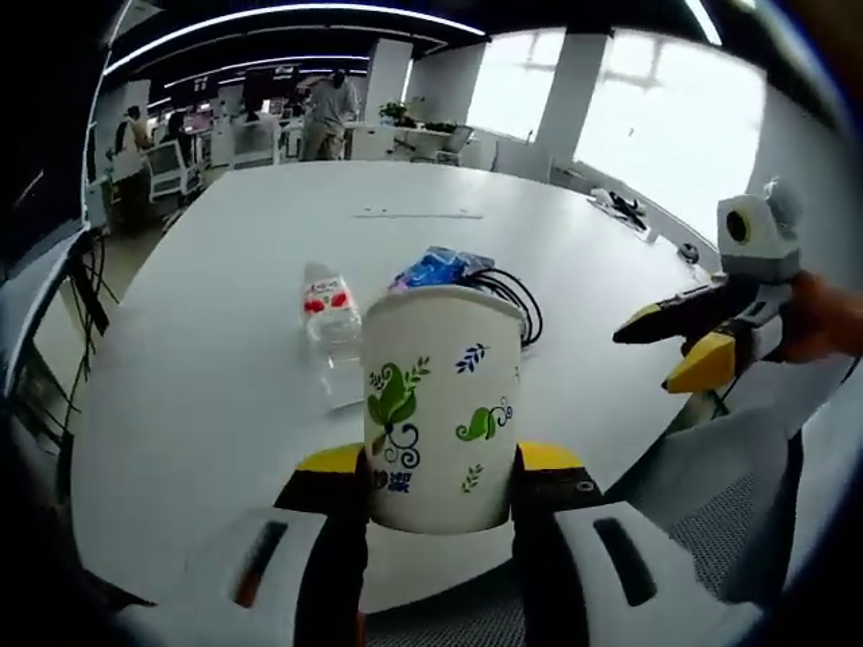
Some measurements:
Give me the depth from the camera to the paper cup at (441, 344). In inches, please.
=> Its depth is about 3.5 in.
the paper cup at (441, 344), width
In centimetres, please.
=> I'd say 5.5 cm.
